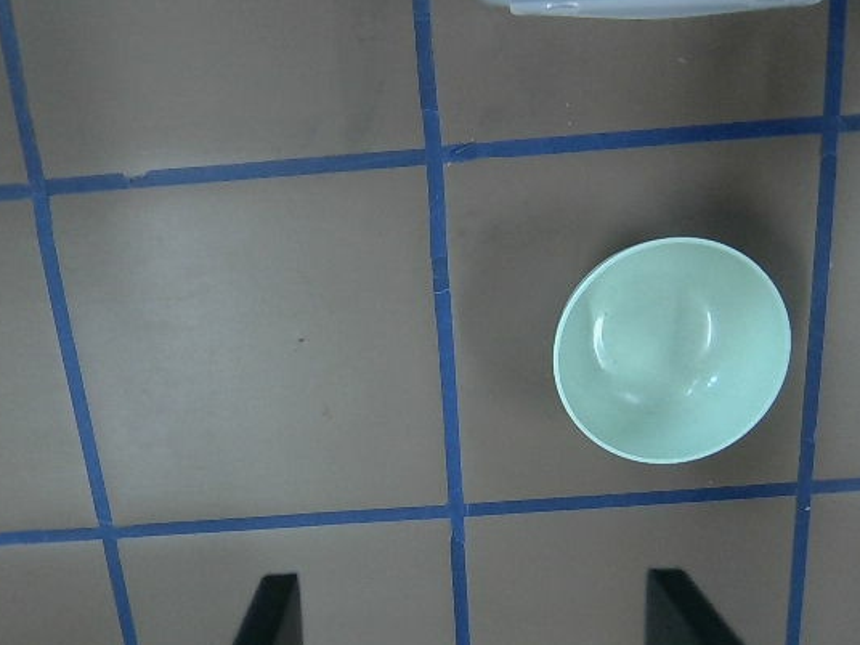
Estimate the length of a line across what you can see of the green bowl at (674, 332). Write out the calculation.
Actual span ≈ 13.2 cm
Opposite edges: (554, 350), (790, 350)
Apparent span = 790 - 554 = 236 px
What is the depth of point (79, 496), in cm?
51.5
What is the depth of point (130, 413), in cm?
49.8
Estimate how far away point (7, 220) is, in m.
0.46
